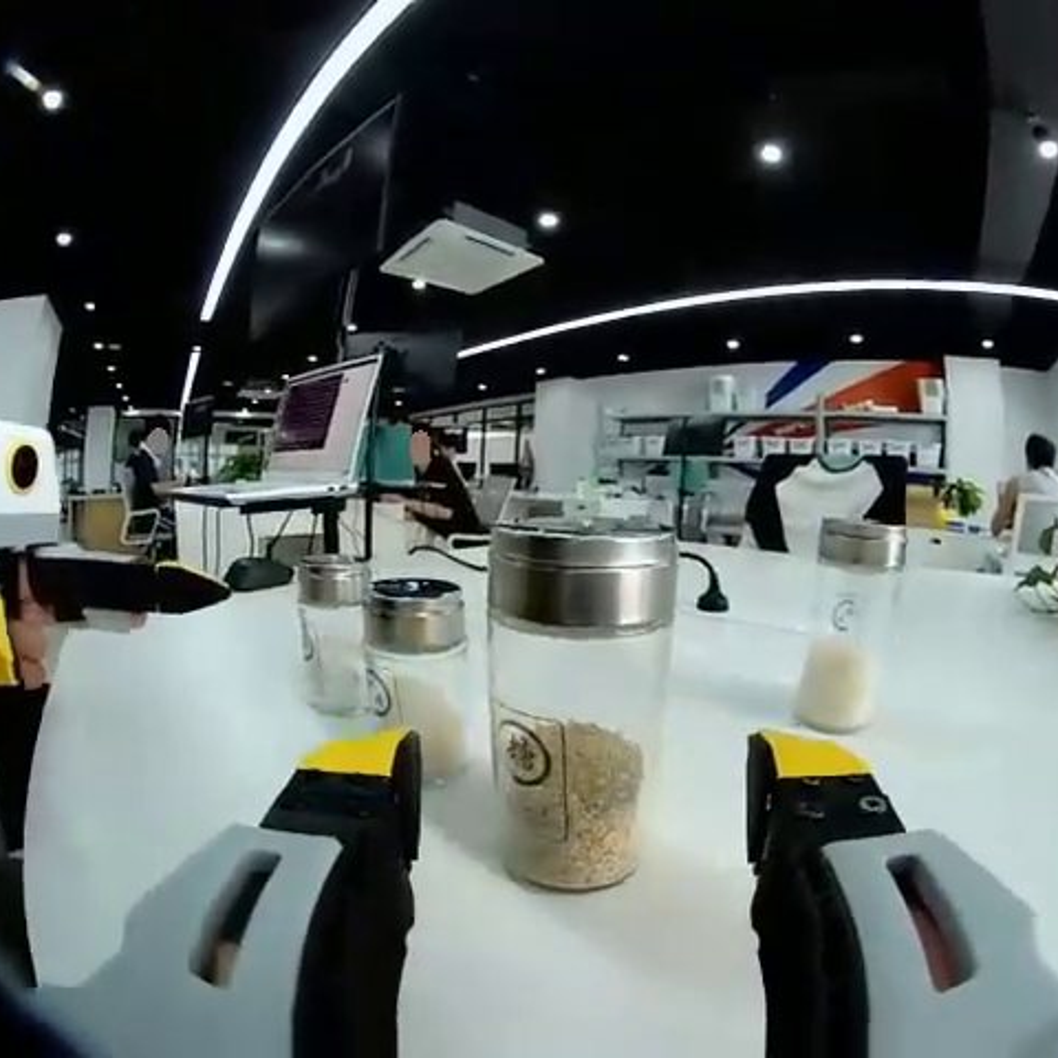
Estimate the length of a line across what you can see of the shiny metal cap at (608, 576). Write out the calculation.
Real span ≈ 4.8 cm
Edge pixels: (490, 576), (675, 576)
Span in pixels = 675 − 490 = 185 px
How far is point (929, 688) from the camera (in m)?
0.260
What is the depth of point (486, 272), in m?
3.084
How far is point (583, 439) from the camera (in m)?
5.712
